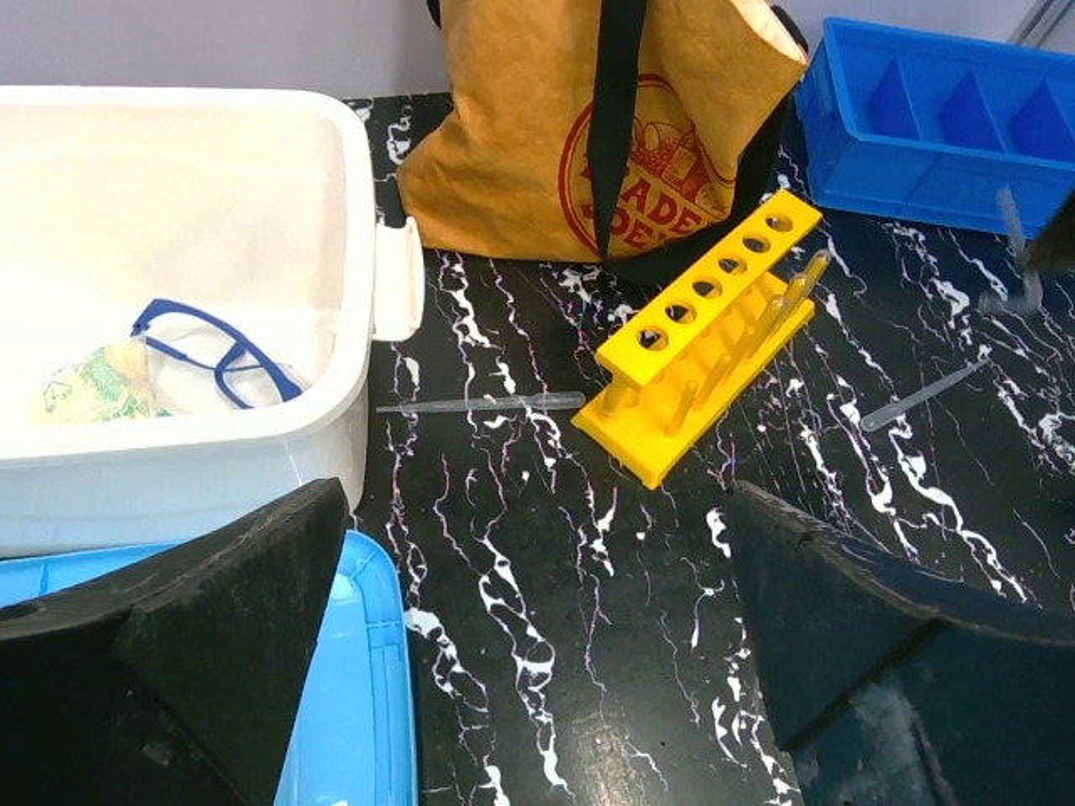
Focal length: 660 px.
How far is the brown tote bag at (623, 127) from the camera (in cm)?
47.6
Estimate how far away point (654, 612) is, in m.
0.427
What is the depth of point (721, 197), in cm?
46.5
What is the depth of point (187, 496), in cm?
34.7
